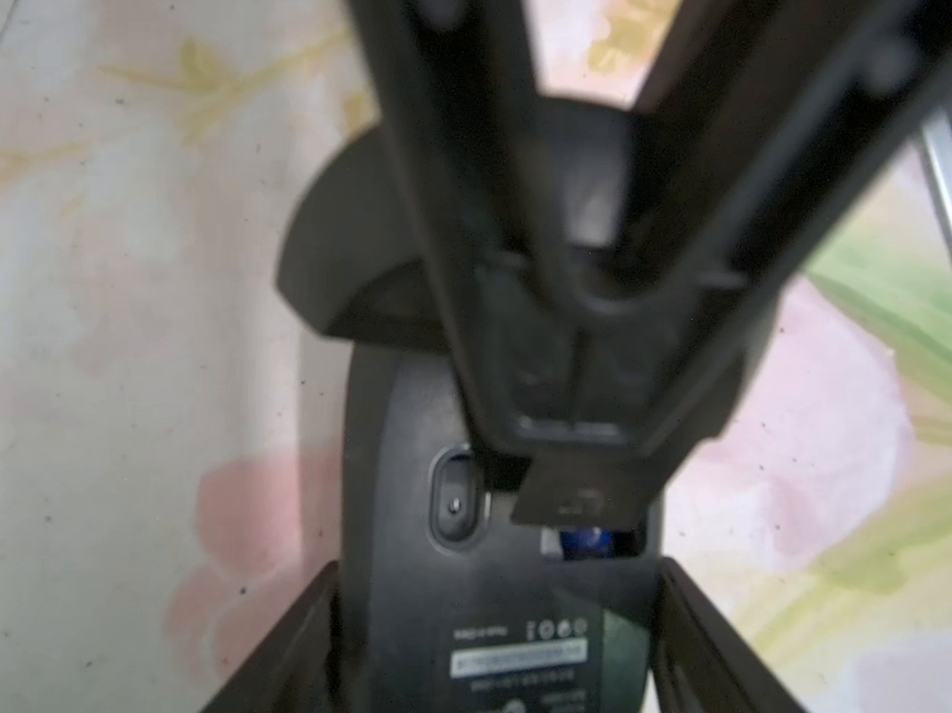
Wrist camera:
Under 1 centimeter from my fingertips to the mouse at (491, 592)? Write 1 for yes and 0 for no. 0
